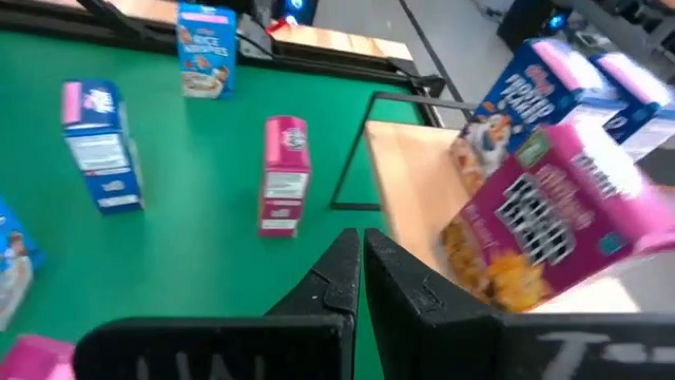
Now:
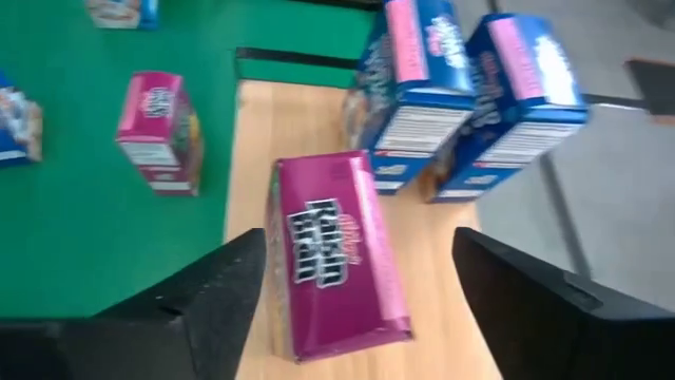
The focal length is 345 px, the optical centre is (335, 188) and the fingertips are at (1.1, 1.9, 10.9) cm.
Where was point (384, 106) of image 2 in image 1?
[544, 113]
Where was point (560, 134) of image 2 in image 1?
[672, 131]
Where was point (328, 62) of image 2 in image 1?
[438, 105]
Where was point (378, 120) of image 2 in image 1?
[541, 124]
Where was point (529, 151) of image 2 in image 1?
[646, 147]
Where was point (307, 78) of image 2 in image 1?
[416, 121]
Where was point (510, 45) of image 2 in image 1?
[620, 73]
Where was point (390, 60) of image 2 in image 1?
[552, 78]
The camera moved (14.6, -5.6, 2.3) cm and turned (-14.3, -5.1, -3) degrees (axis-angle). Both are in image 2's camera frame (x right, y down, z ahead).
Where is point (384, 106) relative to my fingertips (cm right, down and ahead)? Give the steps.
In image 1: (544, 113)
Lens distortion: small
Corrected for the turn = (544, 113) rotated by (14.3, 5.1, 3) degrees = (618, 21)
Disparity in x = 618 − 384 = 234 px
Pixels from centre = 618 − 335 = 283 px
Depth = (focal length × move right − pixels from centre × move ahead) / disparity = (345 × 14.6 − 283 × 2.3) / 234 = (5037 − 650.9) / 234 = 4386.1 / 234 = 18.7 cm
Right of the camera = (x − centre x) × depth / focal length = (384 − 335) × 18.7 / 345 = 2.7 cm
Down from the camera = (y − centre y) × depth / focal length = (106 − 188) × 18.7 / 345 = -4.4 cm
Offset = (right, down, depth) − fingertips = (2.7, -4.4, 18.7) − (1.1, 1.9, 10.9) = (1.6, -6.3, 7.8) cm
Between the fingers? no
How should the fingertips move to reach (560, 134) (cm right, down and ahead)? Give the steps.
In image 1: (672, 131)
Lens distortion: small
Corrected for the turn = (672, 131) rotated by (14.3, 5.1, 3) degrees = (773, 48)
Disparity in x = 773 − 560 = 213 px
Pixels from centre = 773 − 335 = 438 px
Depth = (focal length × move right − pixels from centre × move ahead) / disparity = (345 × 14.6 − 438 × 2.3) / 213 = (5037 − 1007.4) / 213 = 4029.6 / 213 = 18.9 cm
Right of the camera ≈ 12.5 cm
Down from the camera ≈ -3.0 cm
Offset = (right, down, depth) − fingertips = (12.5, -3.0, 18.9) − (1.1, 1.9, 10.9) = (11.4, -4.9, 8.0) cm
Between the fingers? no
